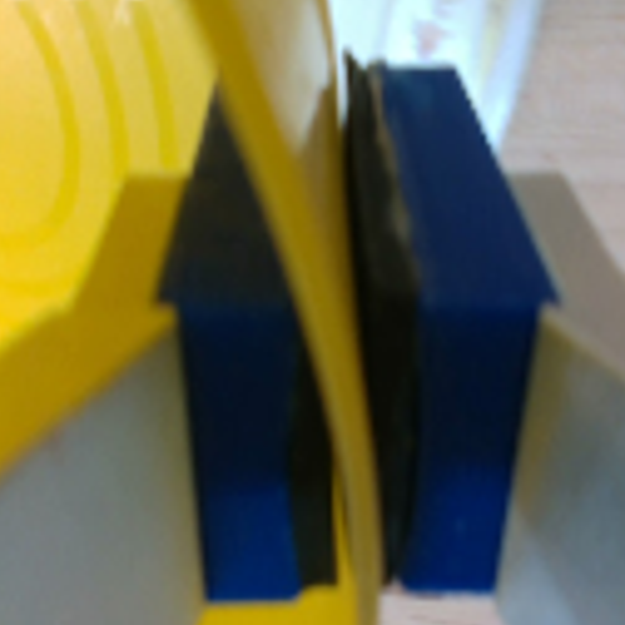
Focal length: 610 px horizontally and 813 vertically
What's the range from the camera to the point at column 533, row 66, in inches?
7.6 inches.

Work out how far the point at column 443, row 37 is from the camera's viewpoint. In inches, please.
7.5 inches.

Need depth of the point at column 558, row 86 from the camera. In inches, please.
7.7 inches.

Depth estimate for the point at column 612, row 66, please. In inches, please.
7.6 inches.

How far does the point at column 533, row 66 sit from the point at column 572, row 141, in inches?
1.0 inches.

